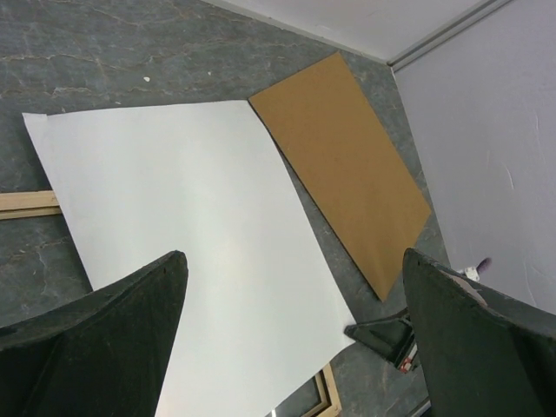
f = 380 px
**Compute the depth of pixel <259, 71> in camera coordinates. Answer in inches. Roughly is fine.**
About 24 in

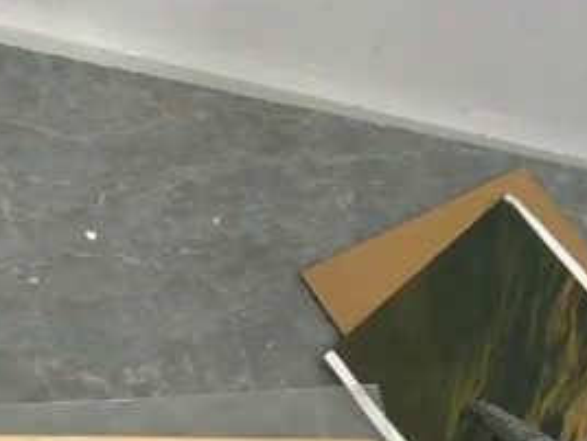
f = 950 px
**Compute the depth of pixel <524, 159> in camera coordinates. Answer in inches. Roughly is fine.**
About 35 in

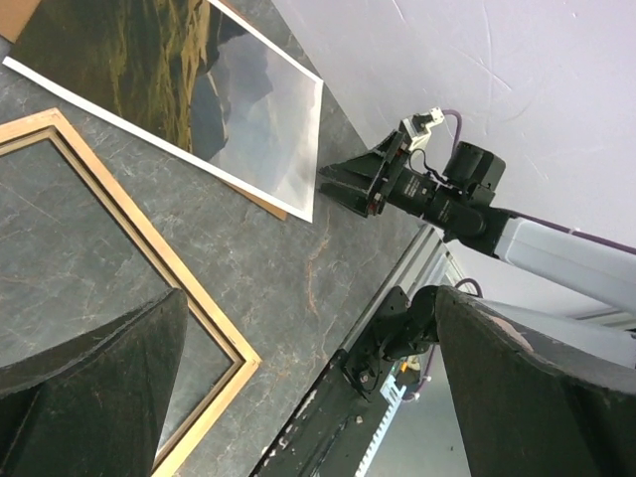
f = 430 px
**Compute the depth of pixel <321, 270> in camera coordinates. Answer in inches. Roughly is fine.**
About 24 in

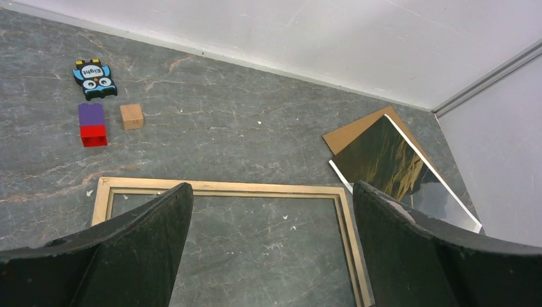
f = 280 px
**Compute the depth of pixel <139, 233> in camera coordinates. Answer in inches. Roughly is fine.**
About 4 in

